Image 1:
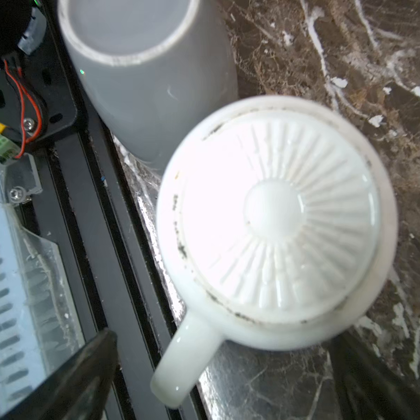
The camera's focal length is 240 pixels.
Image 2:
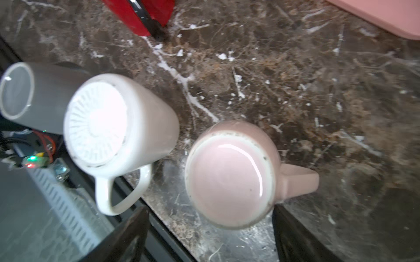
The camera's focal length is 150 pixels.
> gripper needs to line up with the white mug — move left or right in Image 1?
right
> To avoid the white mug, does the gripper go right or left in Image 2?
right
